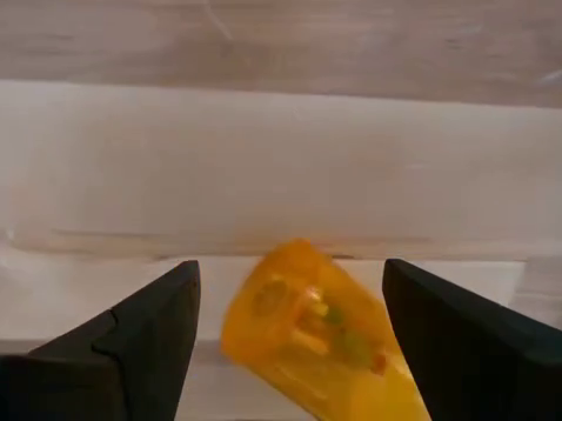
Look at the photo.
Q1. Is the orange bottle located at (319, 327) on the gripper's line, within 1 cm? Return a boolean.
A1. false

